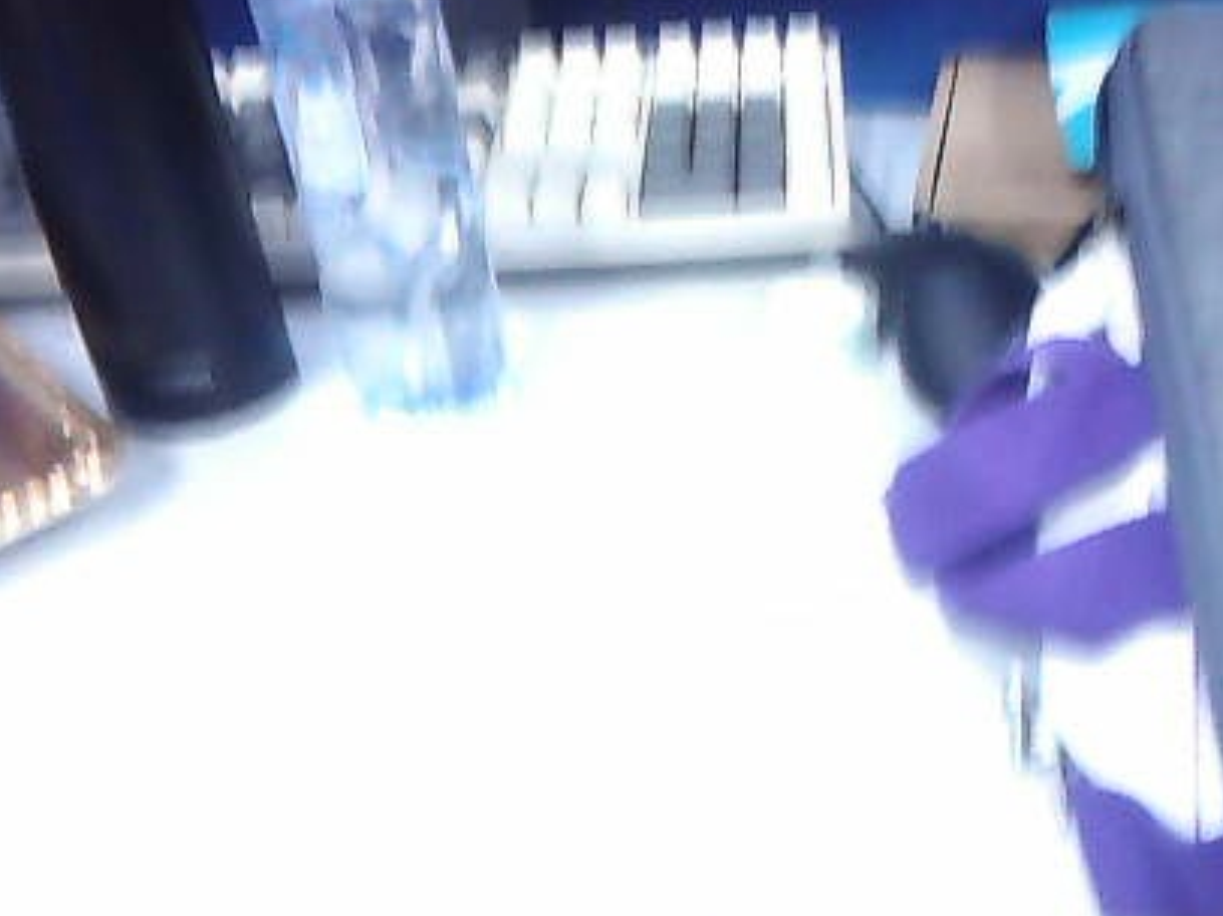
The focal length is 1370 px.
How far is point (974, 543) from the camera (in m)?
0.366
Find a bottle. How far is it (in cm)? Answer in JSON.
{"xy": [378, 164], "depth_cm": 41.9}
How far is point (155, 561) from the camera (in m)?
0.417
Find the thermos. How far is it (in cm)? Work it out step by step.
Location: (106, 73)
Opposite edges: (2, 95), (197, 25)
Apparent size = sqrt((197 - 2)^2 + (95 - 25)^2) = 207 px
Physical size ≈ 6.0 cm
Distance = focal length * physical size / apparent size = 1370 * 6.0 / 207 = 39.7 cm
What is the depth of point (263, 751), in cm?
35.2
